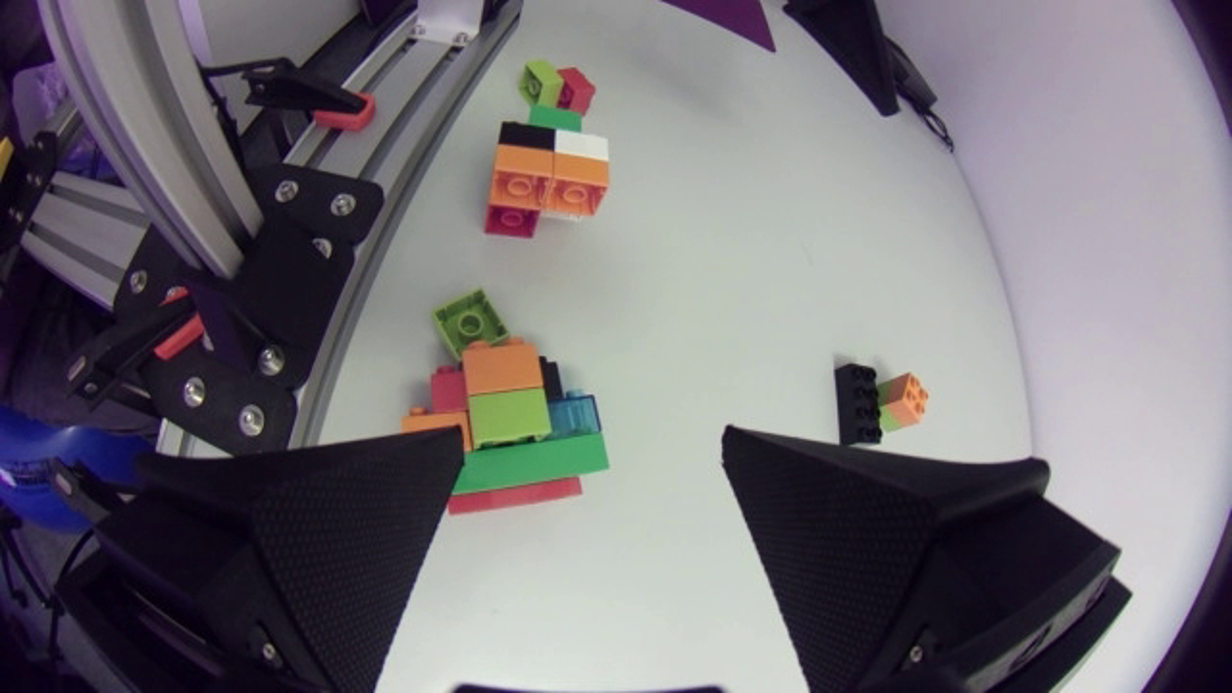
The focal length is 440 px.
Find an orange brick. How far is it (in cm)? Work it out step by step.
Pixel: (497, 366)
Edges: (462, 370), (537, 360)
Apparent size = √((537 - 462)² + (370 - 360)²) = 76 px
True size ≈ 3.1 cm
Depth = focal length · true size / apparent size = 440 · 3.1 / 76 = 17.9 cm
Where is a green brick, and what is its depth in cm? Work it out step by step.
Pixel: (468, 324)
Edges: (441, 338), (493, 312)
Apparent size = √((493 - 441)² + (338 - 312)²) = 58 px
True size ≈ 3.2 cm
Depth = focal length · true size / apparent size = 440 · 3.2 / 58 = 24.3 cm
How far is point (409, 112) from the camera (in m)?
0.247
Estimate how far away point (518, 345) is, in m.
0.182
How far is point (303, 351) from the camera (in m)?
0.167
